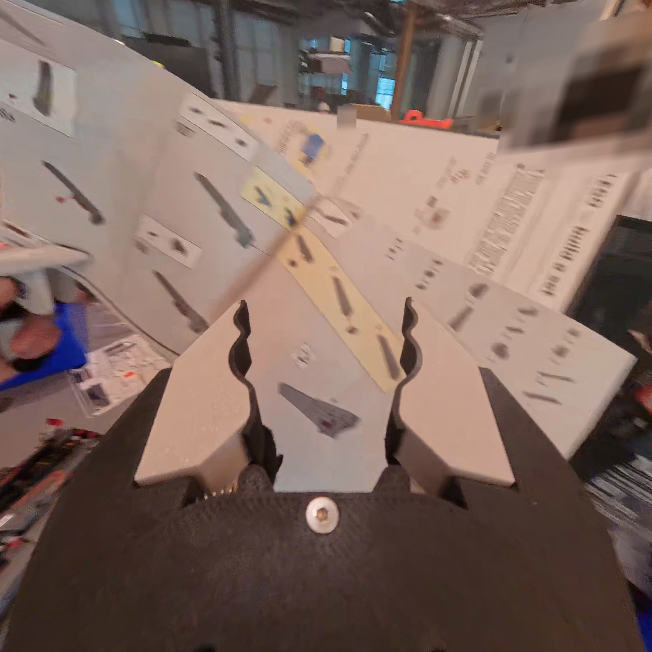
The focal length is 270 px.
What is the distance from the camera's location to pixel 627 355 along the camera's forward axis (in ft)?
0.591

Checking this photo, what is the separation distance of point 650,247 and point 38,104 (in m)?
0.992

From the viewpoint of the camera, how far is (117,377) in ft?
1.521

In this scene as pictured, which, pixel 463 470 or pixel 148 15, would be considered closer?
pixel 463 470

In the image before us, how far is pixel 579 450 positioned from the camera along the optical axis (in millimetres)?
233

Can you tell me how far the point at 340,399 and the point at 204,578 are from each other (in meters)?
0.166

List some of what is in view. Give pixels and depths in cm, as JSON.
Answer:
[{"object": "instruction booklet", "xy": [317, 405], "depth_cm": 20.4}]

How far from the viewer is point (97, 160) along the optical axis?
235 mm

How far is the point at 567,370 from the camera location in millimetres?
184

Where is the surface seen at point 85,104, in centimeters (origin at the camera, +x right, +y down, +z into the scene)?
(-19.8, -18.2, 22.5)

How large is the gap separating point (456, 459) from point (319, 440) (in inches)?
5.98

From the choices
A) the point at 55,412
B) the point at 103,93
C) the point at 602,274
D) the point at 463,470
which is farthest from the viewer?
the point at 602,274

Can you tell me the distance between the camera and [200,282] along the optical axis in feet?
0.836

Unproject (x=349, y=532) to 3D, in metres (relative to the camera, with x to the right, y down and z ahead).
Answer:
(0.004, 0.036, 0.047)

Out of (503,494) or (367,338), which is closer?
(503,494)

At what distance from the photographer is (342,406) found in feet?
0.669

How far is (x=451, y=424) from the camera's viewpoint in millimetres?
71

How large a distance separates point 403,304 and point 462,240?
0.229 ft
